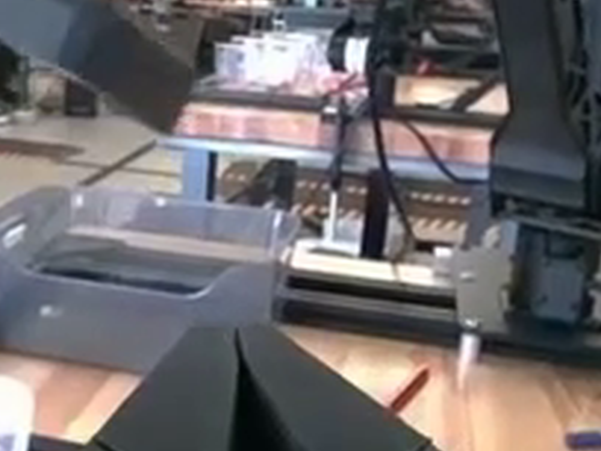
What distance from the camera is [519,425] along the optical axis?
0.572 metres

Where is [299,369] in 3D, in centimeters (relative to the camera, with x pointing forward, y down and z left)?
(9.3, 1.4, 0.1)

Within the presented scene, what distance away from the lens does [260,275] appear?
570 mm

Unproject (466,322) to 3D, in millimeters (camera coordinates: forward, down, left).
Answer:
(669, 65, -109)

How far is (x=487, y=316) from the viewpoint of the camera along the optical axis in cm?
68.1

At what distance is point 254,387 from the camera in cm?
9.0

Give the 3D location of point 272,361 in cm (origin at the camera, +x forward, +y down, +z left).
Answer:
(9.5, 1.3, 0.3)

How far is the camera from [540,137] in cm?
64.5

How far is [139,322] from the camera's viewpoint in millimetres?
568

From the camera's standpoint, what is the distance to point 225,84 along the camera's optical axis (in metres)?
1.891

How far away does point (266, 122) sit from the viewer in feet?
5.678

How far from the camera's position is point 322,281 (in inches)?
29.45
